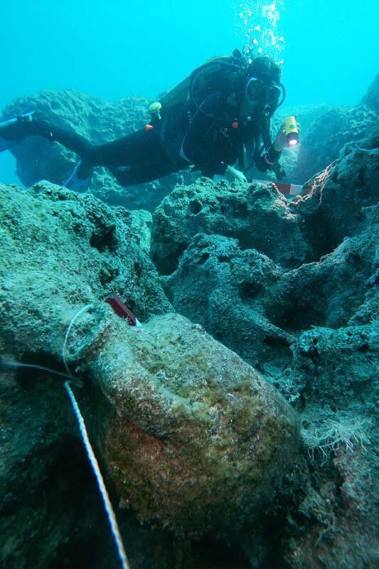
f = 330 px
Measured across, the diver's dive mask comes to 0.17 m.
